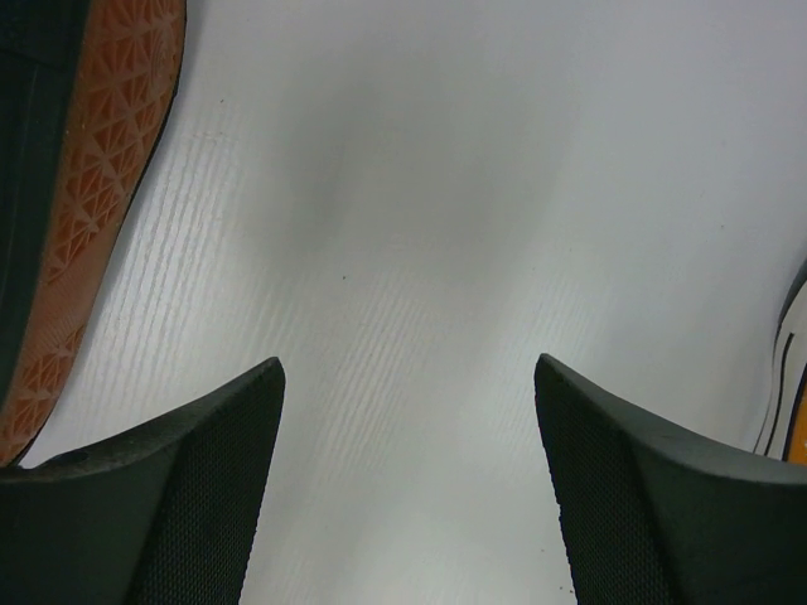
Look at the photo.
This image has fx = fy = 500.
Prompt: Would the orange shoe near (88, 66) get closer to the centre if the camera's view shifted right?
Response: No

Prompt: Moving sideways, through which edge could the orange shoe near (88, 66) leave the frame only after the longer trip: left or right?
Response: Right

